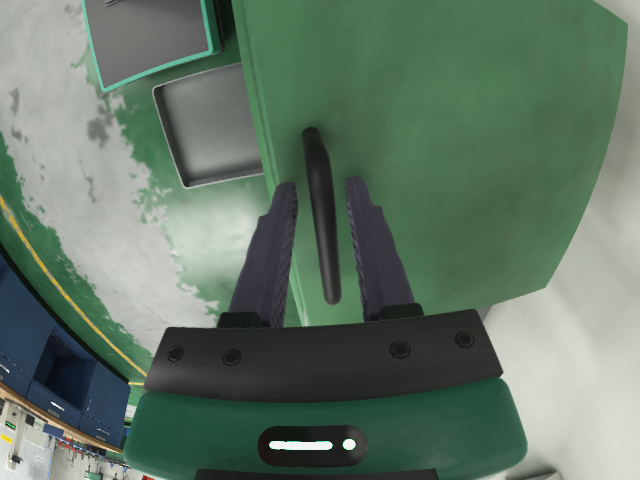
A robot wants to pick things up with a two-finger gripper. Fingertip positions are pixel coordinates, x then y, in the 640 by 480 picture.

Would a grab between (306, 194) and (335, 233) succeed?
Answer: No

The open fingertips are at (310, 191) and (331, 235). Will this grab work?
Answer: No

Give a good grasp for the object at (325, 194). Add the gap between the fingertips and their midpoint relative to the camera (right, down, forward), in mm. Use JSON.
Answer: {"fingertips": [[293, 218], [349, 210]], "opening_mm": 34, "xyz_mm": [1, -15, 170]}

